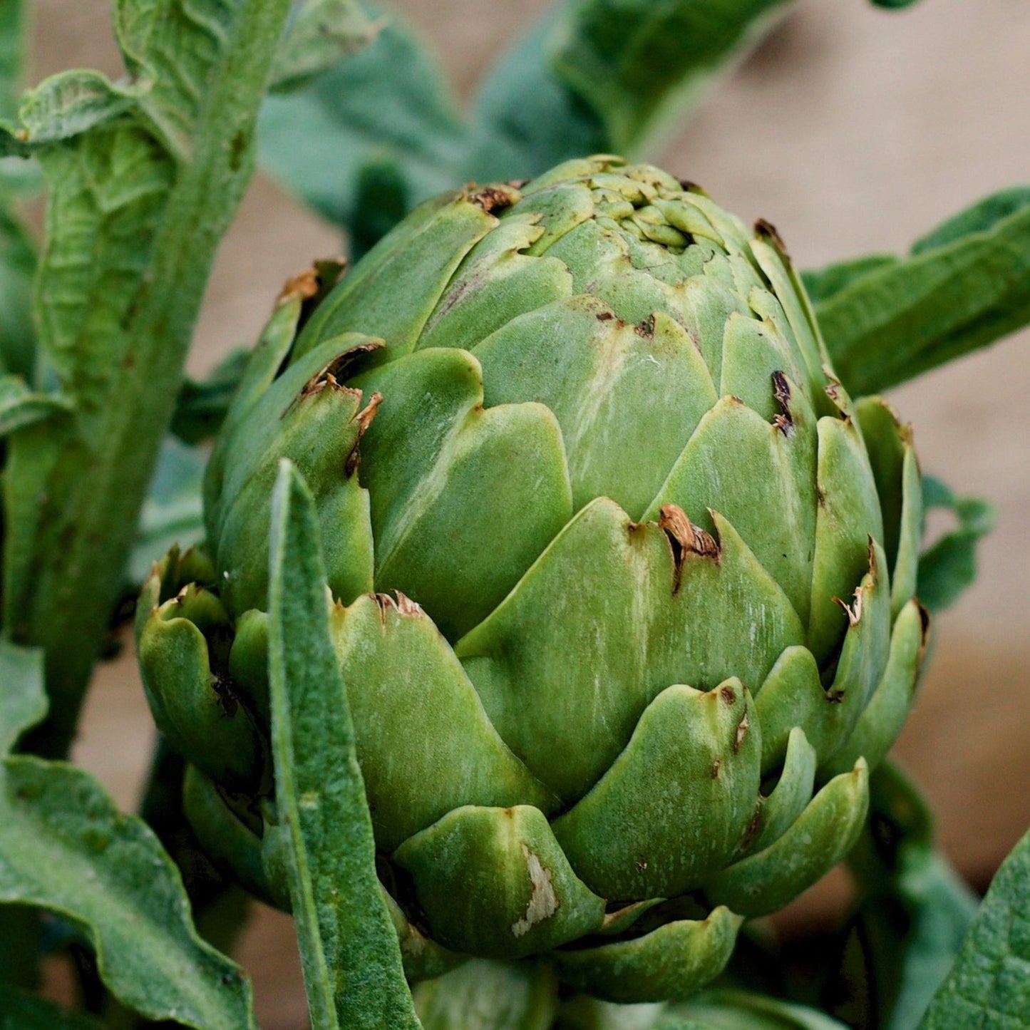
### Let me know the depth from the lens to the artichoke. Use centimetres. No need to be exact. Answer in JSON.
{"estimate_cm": 28}

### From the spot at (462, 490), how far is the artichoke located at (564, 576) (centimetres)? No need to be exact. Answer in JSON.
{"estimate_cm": 2}

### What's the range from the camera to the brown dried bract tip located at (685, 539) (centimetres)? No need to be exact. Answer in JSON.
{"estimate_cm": 28}

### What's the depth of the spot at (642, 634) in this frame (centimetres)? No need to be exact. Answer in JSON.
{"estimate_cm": 28}

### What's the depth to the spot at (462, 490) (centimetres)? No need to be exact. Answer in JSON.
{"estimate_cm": 28}

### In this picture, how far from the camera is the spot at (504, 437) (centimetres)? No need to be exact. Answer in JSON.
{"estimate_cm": 28}

